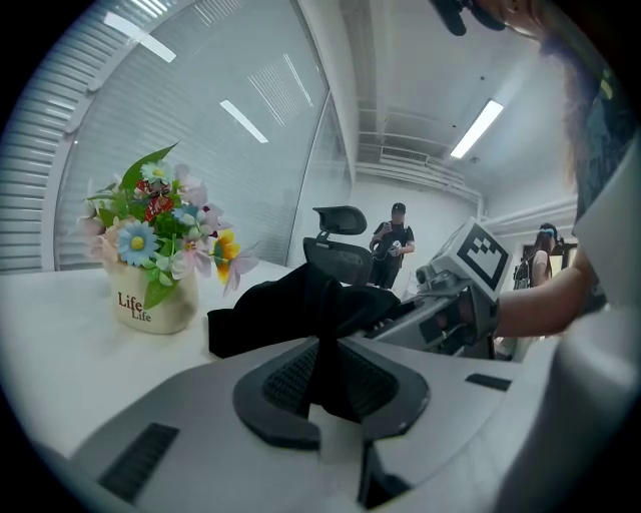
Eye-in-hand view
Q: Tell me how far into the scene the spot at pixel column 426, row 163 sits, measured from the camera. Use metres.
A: It's about 2.360 metres away.
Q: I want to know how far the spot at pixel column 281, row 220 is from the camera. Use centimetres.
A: Roughly 92.0 centimetres from the viewpoint.
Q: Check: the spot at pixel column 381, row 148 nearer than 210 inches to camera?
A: yes
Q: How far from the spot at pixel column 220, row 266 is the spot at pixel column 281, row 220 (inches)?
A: Approximately 29.4 inches.
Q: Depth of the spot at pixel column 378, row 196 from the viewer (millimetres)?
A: About 3091 millimetres from the camera.
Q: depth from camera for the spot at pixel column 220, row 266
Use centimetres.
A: Looks like 22.0 centimetres.
